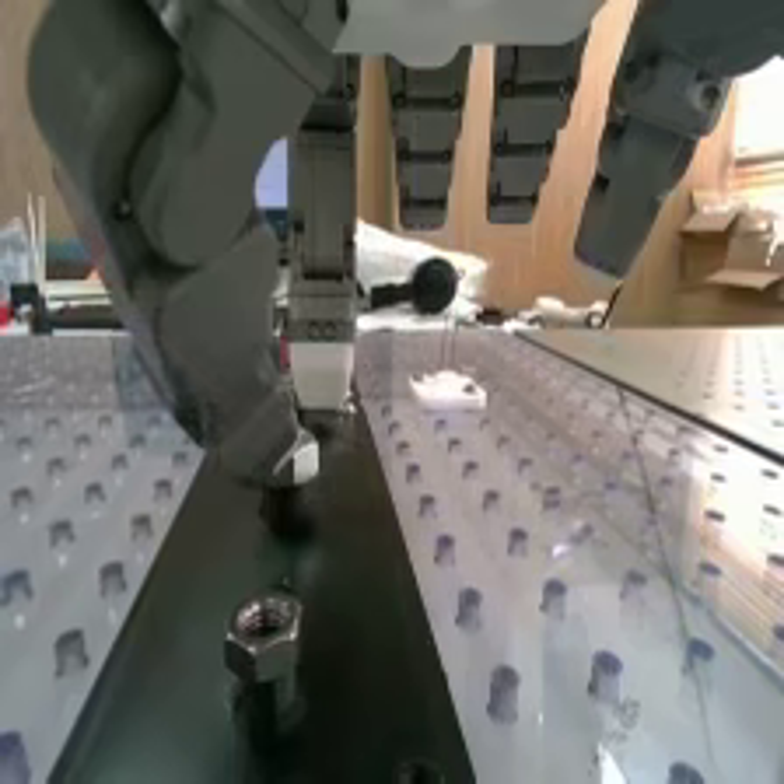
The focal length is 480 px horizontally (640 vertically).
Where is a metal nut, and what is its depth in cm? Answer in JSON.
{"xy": [264, 638], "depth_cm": 8.3}
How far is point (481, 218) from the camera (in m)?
2.664
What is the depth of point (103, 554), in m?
0.145
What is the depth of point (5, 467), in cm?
19.7
